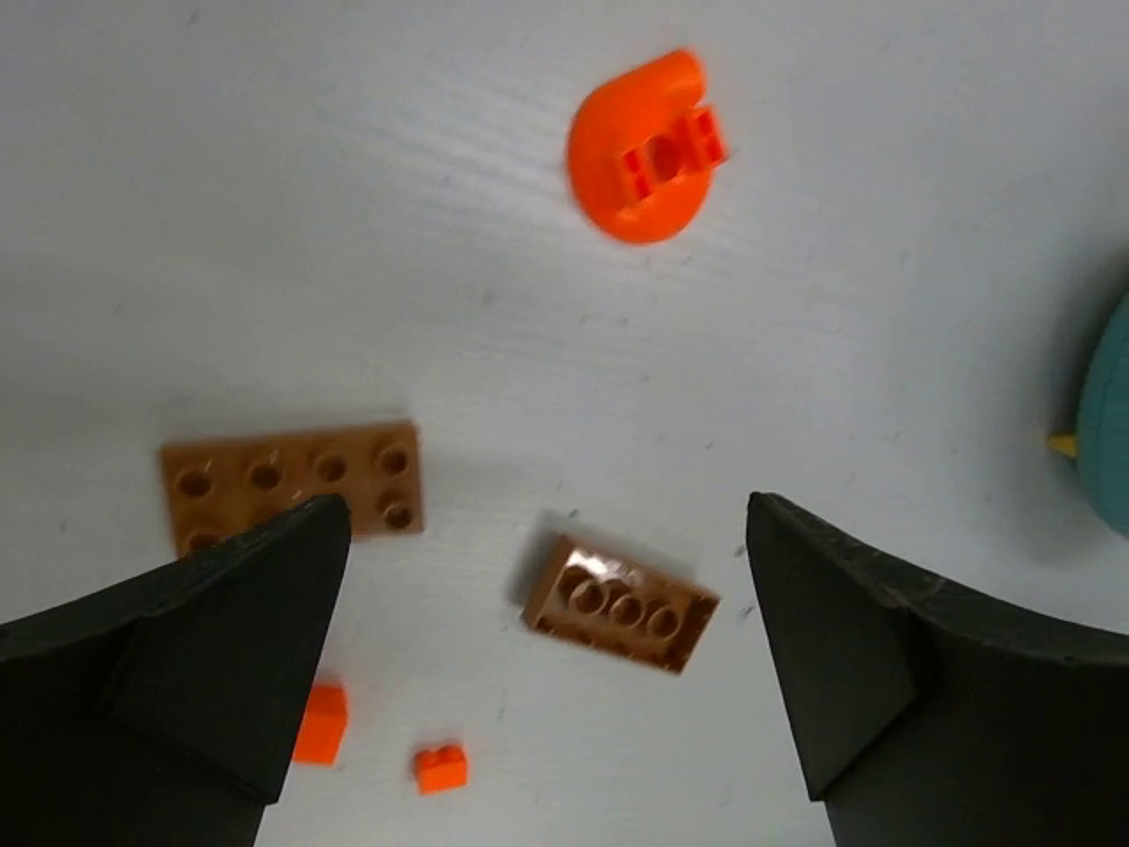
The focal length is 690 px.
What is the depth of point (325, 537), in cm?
14.0
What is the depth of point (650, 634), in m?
0.23
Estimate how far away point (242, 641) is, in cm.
10.5
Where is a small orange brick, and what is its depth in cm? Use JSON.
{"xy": [441, 768], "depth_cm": 22.1}
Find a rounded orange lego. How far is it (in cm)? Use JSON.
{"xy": [644, 145], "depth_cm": 18.7}
